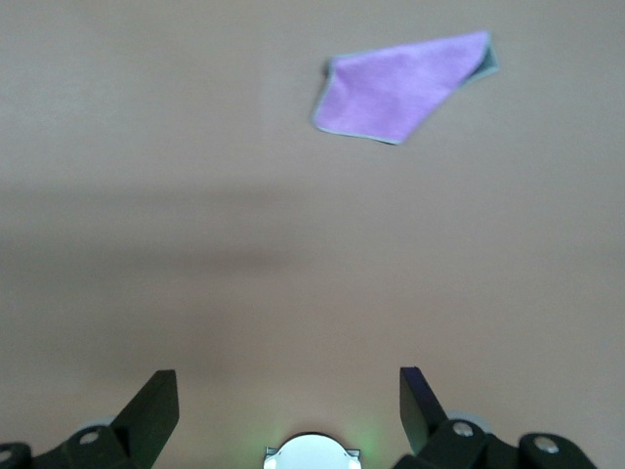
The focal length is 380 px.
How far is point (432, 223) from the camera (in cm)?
61.7
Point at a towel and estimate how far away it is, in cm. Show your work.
Position in the image: (403, 86)
Edge pixels: (314, 108), (467, 82)
Apparent size = √((467 - 314)² + (108 - 82)²) = 155 px
True size ≈ 23.4 cm
Distance = focal length · true size / apparent size = 380 · 23.4 / 155 = 57.4 cm
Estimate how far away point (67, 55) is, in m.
0.554
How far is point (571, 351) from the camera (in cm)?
67.3
